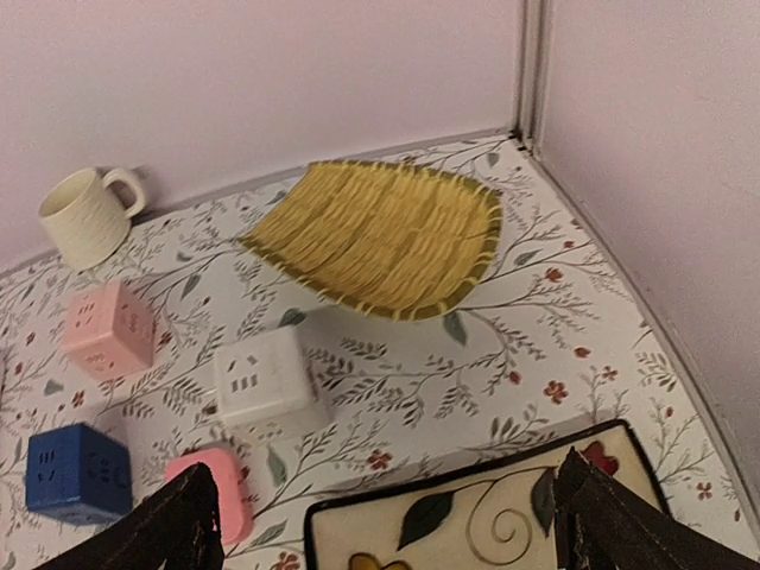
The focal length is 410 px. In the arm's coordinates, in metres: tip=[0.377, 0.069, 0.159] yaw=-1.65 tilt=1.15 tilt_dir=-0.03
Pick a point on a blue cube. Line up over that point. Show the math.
Blue cube: at (77, 468)
Going straight down, the gripper lands at: (414, 533)
Offset right in the image ≈ -0.205 m
Offset up in the image ≈ 0.013 m
Image right, in the arm's axes = (cos(yaw), sin(yaw)) = (cos(-1.65), sin(-1.65)) = (-0.079, -0.997)
Image up, in the arm's axes = (-sin(yaw), cos(yaw)) = (0.997, -0.079)
Move = offset right × image right + offset up × image up = -0.205 × (-0.079, -0.997) + 0.013 × (0.997, -0.079) = (0.029, 0.203) m
Goal = tip + move = (0.377, 0.069) + (0.029, 0.203) = (0.406, 0.272) m
Length of the move = √(0.029² + 0.203²) = 0.205 m
Lined up already (within 0.02 m)? 0.205 ≥ 0.02, so no
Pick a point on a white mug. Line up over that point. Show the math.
White mug: at (83, 216)
Going straight down, the gripper lands at: (414, 533)
Offset right in the image ≈ -0.334 m
Offset up in the image ≈ 0.265 m
Image right, in the arm's axes = (cos(yaw), sin(yaw)) = (cos(-1.65), sin(-1.65)) = (-0.079, -0.997)
Image up, in the arm's axes = (-sin(yaw), cos(yaw)) = (0.997, -0.079)
Move = offset right × image right + offset up × image up = -0.334 × (-0.079, -0.997) + 0.265 × (0.997, -0.079) = (0.291, 0.312) m
Goal = tip + move = (0.377, 0.069) + (0.291, 0.312) = (0.668, 0.381) m
Length of the move = √(0.291² + 0.312²) = 0.427 m
Lined up already (within 0.02 m)? 0.427 ≥ 0.02, so no
